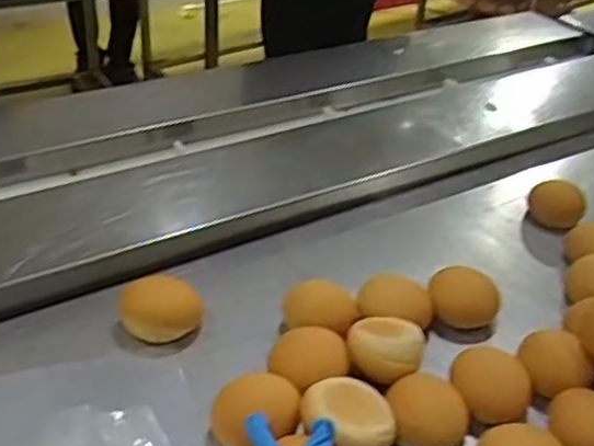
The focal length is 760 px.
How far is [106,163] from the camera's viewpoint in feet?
3.63

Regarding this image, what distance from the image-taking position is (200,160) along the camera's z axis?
1175 millimetres

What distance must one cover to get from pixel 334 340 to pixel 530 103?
103.5 centimetres

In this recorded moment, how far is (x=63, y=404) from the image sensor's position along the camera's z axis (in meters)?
0.71

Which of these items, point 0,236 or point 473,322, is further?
point 0,236

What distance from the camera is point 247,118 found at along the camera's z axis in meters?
1.20

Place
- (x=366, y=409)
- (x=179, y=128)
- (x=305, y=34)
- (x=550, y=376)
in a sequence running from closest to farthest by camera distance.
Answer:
1. (x=366, y=409)
2. (x=550, y=376)
3. (x=179, y=128)
4. (x=305, y=34)

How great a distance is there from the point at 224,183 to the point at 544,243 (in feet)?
1.61

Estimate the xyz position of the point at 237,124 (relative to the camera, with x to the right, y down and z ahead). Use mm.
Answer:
(-93, -155, 1197)

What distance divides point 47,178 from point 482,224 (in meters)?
0.60

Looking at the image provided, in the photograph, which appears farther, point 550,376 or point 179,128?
point 179,128

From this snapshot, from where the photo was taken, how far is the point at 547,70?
5.013ft

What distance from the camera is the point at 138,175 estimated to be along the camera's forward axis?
112.9cm

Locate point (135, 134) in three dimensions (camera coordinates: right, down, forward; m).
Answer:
(-0.240, -0.132, 1.143)

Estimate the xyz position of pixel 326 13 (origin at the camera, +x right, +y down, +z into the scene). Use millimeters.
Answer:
(81, -578, 2101)

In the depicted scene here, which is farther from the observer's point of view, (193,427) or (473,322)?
(473,322)

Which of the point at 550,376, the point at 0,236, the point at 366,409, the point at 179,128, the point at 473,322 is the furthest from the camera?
the point at 179,128

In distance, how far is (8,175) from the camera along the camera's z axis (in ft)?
3.38

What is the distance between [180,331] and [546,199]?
545 millimetres

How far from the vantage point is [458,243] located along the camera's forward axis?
1.11 metres

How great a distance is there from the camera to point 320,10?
2090 mm

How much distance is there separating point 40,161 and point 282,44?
1.18 metres

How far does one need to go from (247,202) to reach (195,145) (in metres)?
0.12
